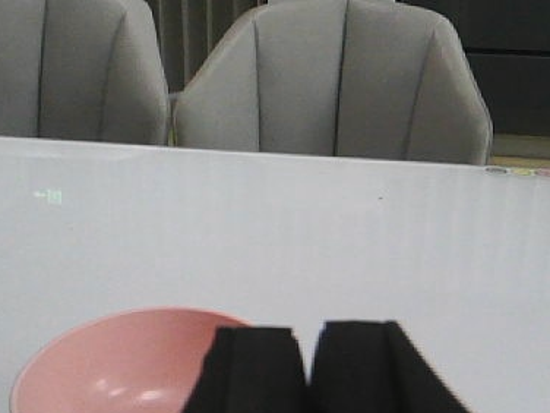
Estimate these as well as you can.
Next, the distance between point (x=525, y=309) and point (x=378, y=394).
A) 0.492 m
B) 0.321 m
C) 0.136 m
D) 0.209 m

A

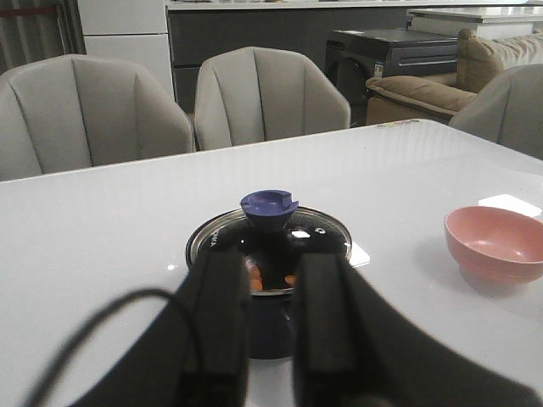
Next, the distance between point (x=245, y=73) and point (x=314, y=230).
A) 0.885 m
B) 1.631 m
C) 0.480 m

A

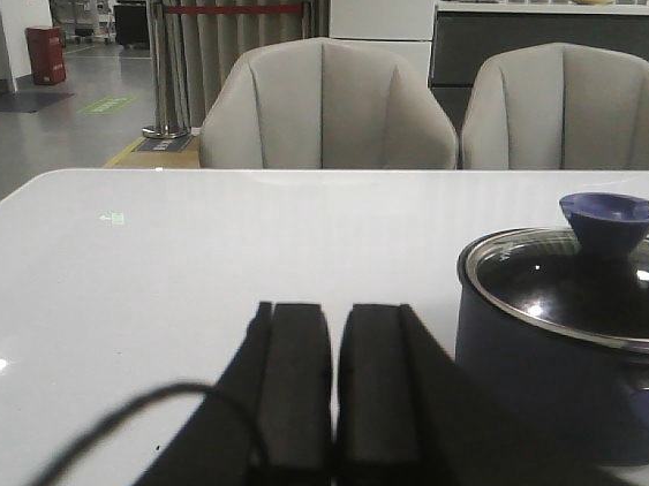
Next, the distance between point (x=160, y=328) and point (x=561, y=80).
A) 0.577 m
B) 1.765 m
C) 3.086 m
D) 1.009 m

D

